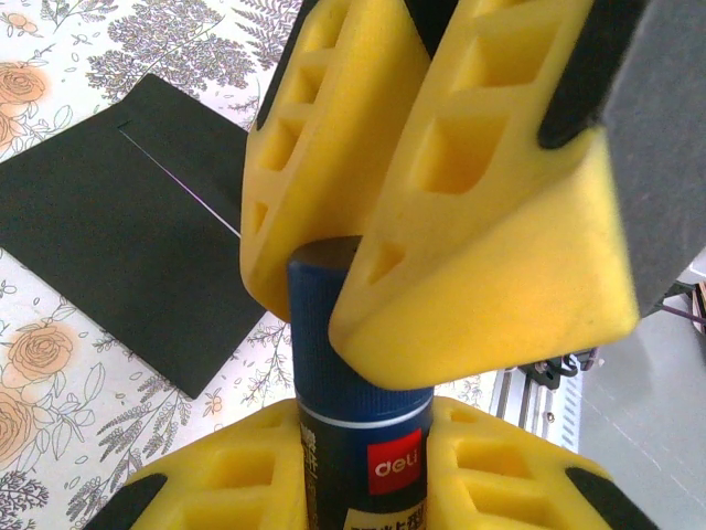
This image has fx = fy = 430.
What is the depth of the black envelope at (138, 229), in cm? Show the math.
Physical size ≈ 16.3 cm
Opposite edges: (78, 306), (226, 120)
Apparent size = √((226 - 78)² + (306 - 120)²) = 238 px
Depth = focal length · physical size / apparent size = 430 · 16.3 / 238 = 29.4 cm
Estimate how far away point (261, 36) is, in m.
0.410
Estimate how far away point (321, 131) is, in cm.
7.5
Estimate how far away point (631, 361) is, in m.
0.568
